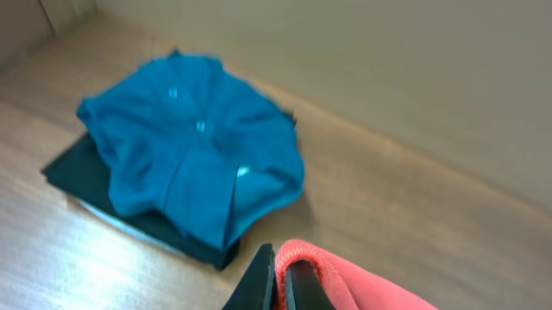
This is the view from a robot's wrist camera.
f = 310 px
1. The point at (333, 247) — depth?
The depth is 461 mm.
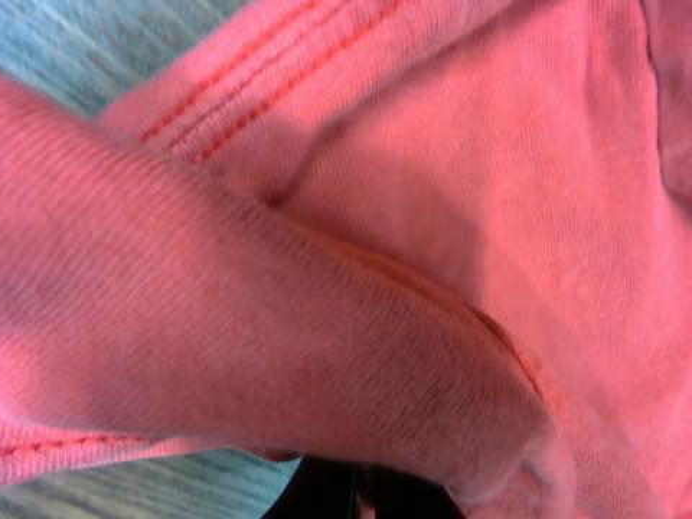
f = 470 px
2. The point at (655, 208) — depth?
The depth is 105 mm.
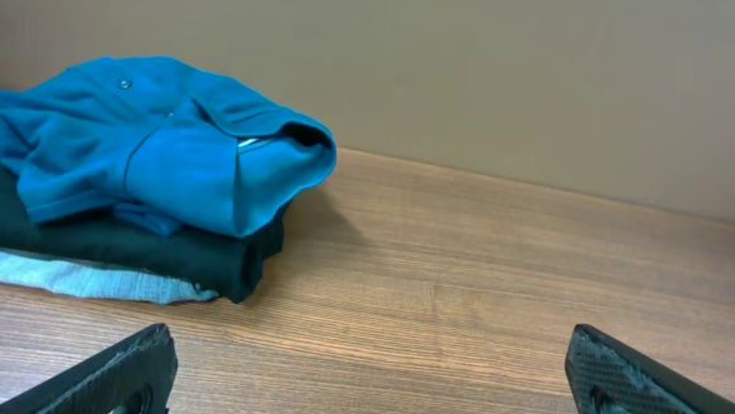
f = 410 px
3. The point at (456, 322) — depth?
The depth is 352 mm.
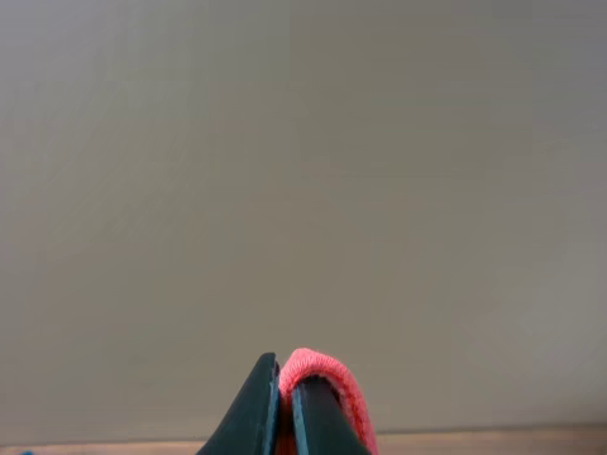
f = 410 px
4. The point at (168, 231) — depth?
The depth is 516 mm.
